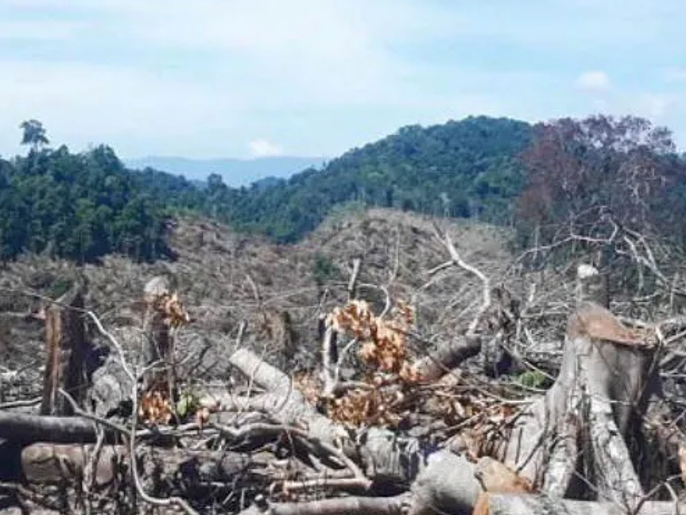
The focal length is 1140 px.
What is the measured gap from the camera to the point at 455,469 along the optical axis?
4904 millimetres

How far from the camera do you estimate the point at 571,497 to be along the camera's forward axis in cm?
480

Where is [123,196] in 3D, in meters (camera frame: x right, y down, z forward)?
(-6.11, -1.68, 31.73)

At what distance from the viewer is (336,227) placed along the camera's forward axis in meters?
34.4

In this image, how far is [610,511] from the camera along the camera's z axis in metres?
4.35

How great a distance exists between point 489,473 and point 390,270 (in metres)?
2.26

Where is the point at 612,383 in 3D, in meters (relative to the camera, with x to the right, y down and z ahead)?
(1.16, 0.54, 4.92)

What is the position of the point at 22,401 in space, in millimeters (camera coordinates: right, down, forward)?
(-1853, 834, 6598)

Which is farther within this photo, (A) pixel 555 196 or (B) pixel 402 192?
(B) pixel 402 192

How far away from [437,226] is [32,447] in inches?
110

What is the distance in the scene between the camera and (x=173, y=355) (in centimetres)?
580

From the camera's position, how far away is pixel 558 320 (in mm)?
6998

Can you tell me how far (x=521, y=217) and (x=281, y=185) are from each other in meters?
33.7

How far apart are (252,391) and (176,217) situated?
26.1 meters

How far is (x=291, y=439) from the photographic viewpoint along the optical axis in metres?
5.42

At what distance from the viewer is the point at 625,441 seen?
502 centimetres

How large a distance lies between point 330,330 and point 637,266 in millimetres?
2375

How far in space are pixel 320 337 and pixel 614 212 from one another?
2523 mm

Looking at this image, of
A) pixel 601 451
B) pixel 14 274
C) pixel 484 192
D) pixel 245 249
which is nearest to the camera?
pixel 601 451

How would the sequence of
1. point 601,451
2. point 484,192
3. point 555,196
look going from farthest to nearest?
1. point 484,192
2. point 555,196
3. point 601,451

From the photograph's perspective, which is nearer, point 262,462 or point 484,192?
point 262,462

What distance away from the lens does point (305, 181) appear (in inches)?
2136

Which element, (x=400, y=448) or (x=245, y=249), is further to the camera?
(x=245, y=249)
